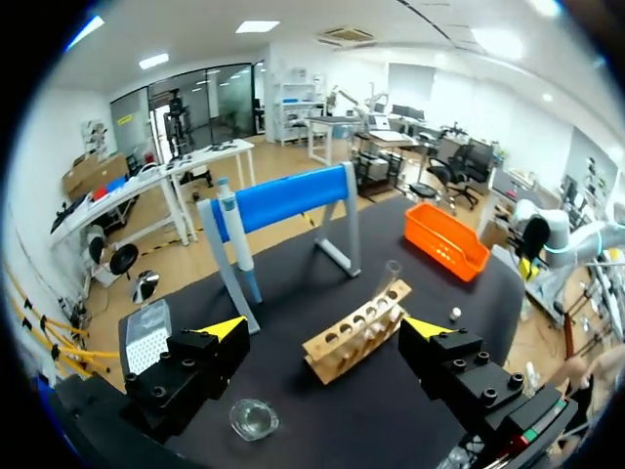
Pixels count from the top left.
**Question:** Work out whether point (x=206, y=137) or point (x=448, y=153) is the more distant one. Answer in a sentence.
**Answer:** Point (x=206, y=137) lies farther out.

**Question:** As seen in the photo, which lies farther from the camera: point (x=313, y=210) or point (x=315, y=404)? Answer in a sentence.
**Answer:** Point (x=313, y=210) is further away.

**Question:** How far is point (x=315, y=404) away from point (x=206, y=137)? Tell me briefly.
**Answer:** Looks like 5.91 metres.

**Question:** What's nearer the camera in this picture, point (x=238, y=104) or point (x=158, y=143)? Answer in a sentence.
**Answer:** That's point (x=158, y=143).

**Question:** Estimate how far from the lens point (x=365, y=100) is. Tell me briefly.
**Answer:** Roughly 2.81 metres from the viewpoint.

